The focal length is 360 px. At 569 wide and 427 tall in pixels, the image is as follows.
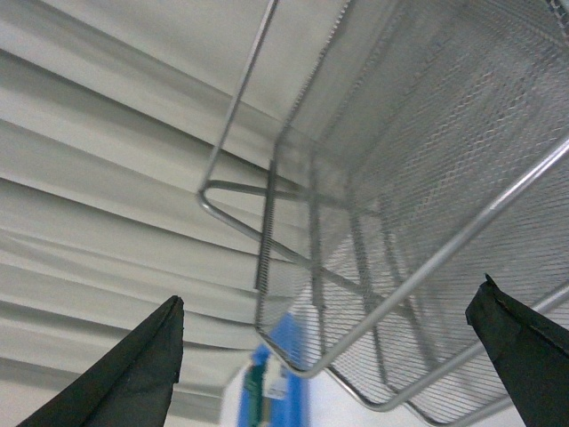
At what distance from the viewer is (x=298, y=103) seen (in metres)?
0.46

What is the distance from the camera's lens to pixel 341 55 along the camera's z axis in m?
0.42

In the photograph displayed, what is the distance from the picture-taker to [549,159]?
0.429 feet

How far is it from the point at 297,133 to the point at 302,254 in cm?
20.1

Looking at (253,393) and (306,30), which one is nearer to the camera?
(306,30)

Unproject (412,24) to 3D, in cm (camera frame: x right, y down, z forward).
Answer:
(14.4, -21.7, 39.3)

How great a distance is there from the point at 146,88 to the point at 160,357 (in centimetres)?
41.2

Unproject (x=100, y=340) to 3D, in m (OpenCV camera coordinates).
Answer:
(-0.401, 0.267, 0.765)

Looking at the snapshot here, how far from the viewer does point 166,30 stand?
1.280 ft

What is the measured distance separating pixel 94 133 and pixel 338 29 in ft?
1.04

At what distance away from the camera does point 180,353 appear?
94 mm

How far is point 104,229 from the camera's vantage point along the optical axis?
1.863 feet

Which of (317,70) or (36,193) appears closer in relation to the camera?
(317,70)

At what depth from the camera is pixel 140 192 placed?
1.736 feet

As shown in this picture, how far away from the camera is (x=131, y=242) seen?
23.12 inches

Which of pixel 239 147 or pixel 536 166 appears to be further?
pixel 239 147

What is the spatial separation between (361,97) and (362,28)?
0.273ft
